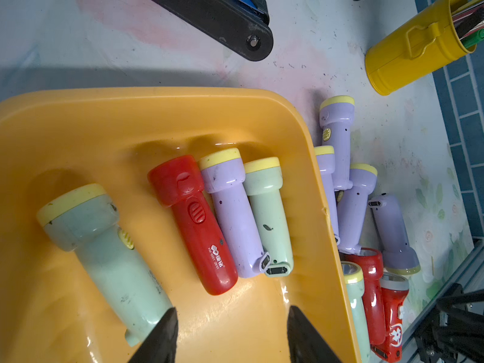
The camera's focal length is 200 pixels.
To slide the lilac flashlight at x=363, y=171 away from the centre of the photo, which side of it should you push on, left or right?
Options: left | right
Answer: left
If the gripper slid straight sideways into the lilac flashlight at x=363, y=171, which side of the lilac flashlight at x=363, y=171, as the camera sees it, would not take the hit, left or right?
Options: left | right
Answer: right
